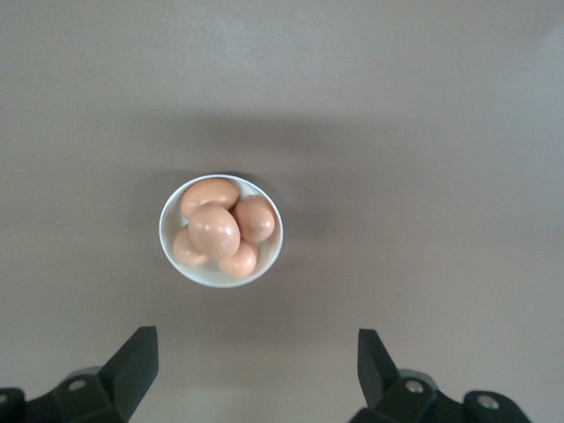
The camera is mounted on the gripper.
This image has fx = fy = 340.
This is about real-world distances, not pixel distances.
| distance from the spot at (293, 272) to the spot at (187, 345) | 16.7cm. |
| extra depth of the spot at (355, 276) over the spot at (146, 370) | 27.2cm. |
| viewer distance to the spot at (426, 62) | 33.3cm. |
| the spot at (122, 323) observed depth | 41.0cm. |
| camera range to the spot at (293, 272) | 40.3cm. |
